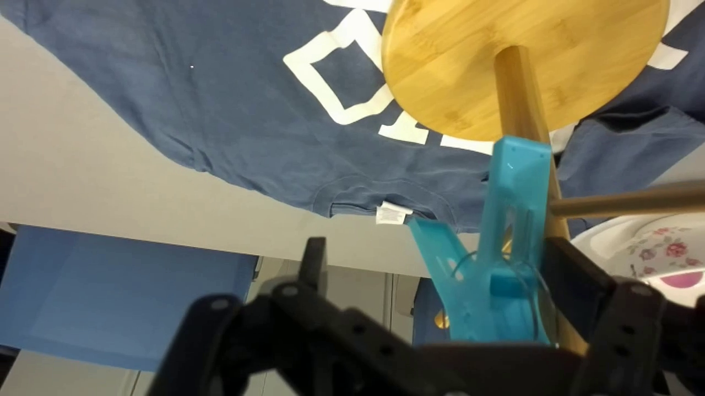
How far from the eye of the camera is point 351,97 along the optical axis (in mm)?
309

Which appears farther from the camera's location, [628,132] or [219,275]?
[219,275]

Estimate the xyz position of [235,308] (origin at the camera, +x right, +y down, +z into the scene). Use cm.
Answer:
(-3.2, 2.9, 10.7)

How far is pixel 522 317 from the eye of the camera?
145 millimetres

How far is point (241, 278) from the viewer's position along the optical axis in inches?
33.89

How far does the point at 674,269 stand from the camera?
0.337 metres

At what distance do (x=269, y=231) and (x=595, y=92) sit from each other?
397 millimetres

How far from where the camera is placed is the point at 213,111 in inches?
13.42

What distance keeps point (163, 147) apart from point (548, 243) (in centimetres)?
35.9

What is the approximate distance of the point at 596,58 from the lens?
0.247m

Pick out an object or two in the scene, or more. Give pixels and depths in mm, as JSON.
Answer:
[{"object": "blue shirt", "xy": [220, 121], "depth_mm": 351}, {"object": "clothes peg", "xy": [518, 187], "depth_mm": 153}]

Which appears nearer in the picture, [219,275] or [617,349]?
[617,349]

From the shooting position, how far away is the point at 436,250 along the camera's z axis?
0.626ft

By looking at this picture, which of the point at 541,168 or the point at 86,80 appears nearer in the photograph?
the point at 541,168

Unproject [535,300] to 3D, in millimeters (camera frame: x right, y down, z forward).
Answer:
(66, 37, 148)

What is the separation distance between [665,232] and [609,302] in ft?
1.094

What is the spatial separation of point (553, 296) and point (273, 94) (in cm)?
24.7

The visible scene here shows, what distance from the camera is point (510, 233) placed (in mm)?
152
